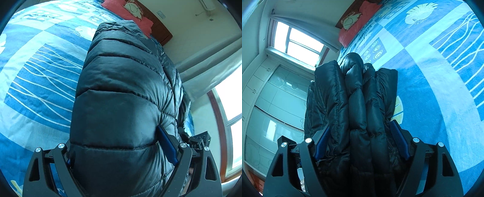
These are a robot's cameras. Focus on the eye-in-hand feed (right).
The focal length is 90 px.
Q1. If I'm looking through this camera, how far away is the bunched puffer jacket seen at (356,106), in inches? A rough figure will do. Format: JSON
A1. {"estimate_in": 4}

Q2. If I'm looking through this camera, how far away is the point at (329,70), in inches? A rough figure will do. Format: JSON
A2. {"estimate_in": 5}

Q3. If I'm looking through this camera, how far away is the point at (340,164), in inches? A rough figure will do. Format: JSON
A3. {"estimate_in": 3}

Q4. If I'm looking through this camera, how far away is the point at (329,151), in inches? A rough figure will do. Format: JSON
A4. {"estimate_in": 3}

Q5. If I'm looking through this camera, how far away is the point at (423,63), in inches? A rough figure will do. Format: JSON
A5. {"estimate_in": 4}

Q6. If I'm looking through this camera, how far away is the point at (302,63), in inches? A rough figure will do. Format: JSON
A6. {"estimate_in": 68}

